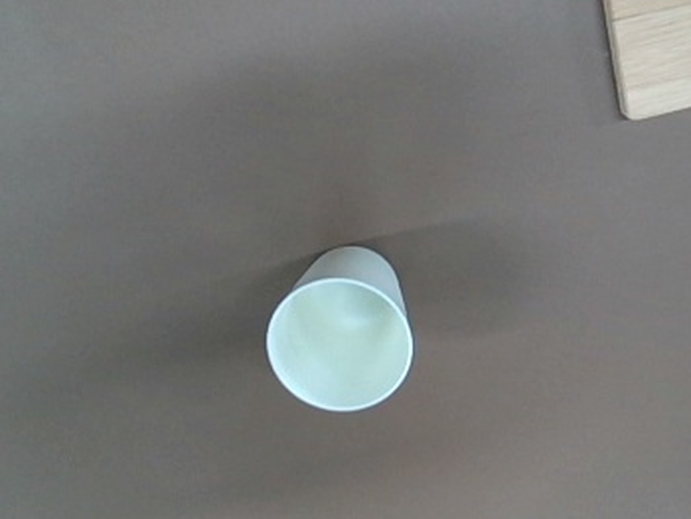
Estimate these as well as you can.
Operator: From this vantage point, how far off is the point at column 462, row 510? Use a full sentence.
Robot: The z-distance from the camera to the point at column 462, row 510 is 0.523 m.
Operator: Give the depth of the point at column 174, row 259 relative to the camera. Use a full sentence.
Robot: The photo places the point at column 174, row 259 at a depth of 0.477 m.
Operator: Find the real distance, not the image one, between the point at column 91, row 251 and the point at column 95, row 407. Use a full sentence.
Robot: Between the point at column 91, row 251 and the point at column 95, row 407, the distance is 0.109 m.
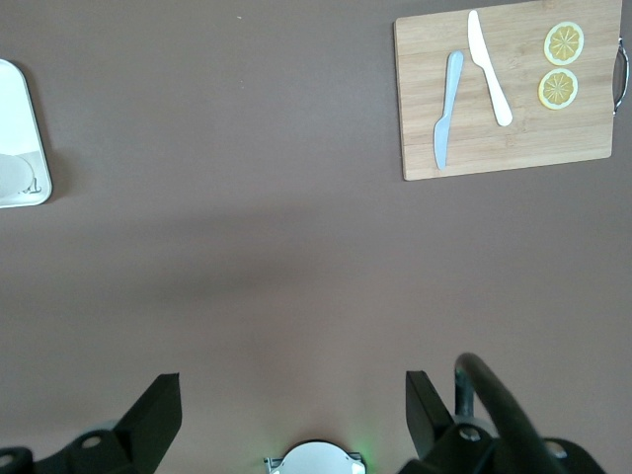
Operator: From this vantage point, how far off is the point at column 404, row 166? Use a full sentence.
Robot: The z-distance from the camera to the point at column 404, row 166 is 0.605 m.
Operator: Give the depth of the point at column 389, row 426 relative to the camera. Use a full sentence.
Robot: The photo places the point at column 389, row 426 at a depth of 0.730 m.
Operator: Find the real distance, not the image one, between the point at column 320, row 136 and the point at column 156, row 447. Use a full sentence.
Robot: Between the point at column 320, row 136 and the point at column 156, row 447, the distance is 0.534 m.
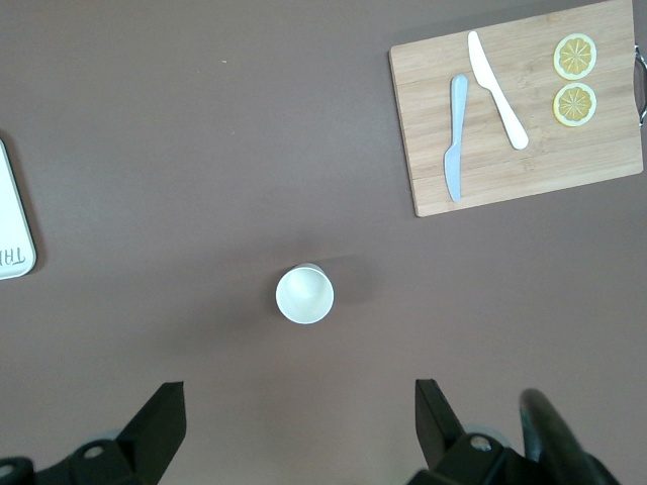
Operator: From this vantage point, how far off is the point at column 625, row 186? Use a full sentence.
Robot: The z-distance from the camera to the point at column 625, row 186 is 0.572 m.
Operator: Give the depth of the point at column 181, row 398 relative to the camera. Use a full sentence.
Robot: The photo places the point at column 181, row 398 at a depth of 0.148 m.
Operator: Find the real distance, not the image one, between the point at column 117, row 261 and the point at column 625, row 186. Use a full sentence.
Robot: Between the point at column 117, row 261 and the point at column 625, row 186, the distance is 0.765 m.
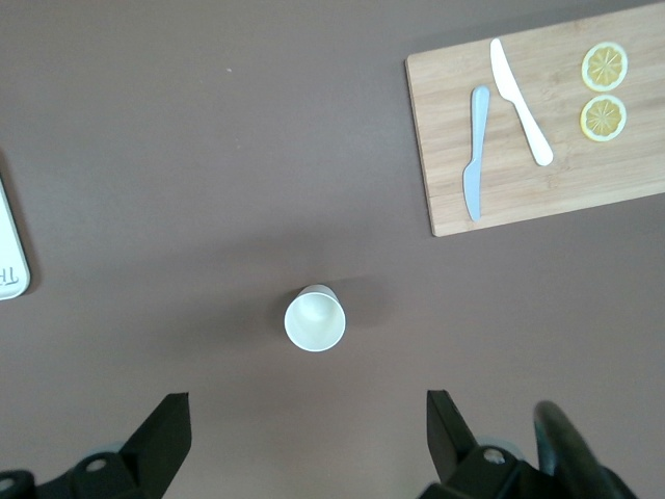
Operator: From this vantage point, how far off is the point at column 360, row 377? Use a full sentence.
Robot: The z-distance from the camera to the point at column 360, row 377 is 0.598 m.
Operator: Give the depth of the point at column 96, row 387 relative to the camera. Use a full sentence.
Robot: The photo places the point at column 96, row 387 at a depth of 0.598 m.
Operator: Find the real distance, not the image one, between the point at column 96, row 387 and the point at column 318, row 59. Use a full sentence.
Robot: Between the point at column 96, row 387 and the point at column 318, row 59, the distance is 0.570 m.
